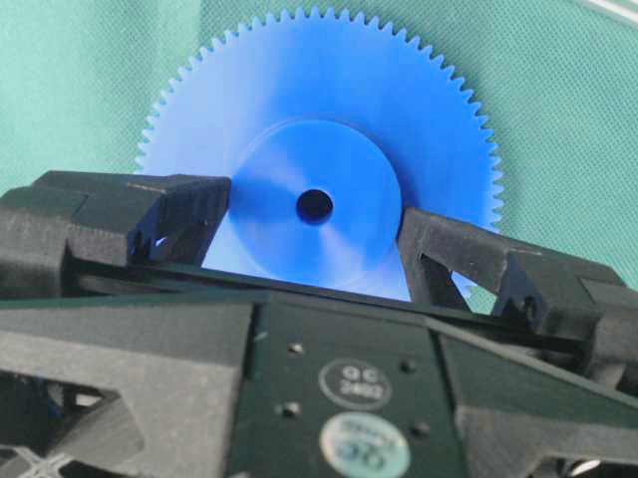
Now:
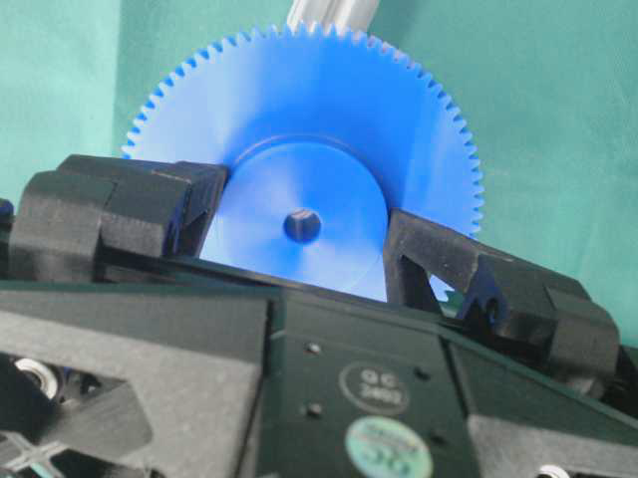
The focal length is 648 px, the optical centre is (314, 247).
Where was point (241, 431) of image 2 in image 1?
moved
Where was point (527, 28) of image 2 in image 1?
out of view
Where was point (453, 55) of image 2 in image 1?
out of view
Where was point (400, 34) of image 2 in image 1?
out of view
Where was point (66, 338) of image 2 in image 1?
moved
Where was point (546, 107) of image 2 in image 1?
out of view
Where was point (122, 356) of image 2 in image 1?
moved
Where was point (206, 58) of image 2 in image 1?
moved
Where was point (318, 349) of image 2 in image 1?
moved
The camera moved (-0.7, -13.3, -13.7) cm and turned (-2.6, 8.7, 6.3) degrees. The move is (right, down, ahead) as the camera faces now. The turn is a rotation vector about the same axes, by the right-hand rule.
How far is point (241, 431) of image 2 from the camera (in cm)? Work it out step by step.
In image 1: it moved, so can't triangulate
Depth ~ 8.8 cm
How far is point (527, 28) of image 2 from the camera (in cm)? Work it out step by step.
In image 1: out of view, so can't triangulate
Depth ~ 26.5 cm
